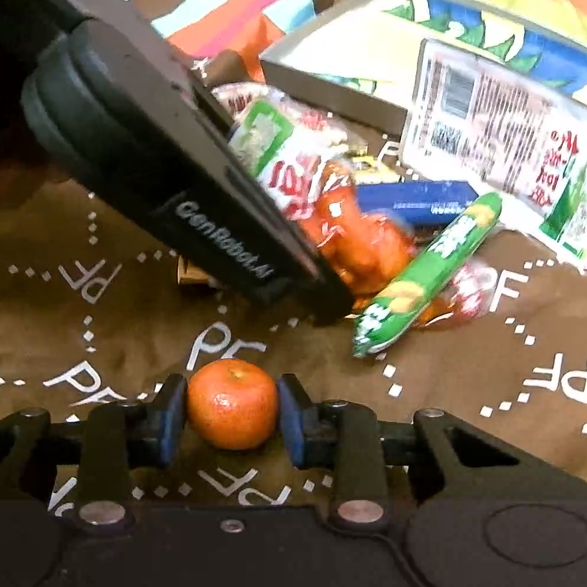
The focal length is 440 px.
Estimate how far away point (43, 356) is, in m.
0.196
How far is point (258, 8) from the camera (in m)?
0.450
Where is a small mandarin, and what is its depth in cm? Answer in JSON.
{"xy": [232, 404], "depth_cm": 12.5}
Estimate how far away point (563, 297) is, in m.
0.183
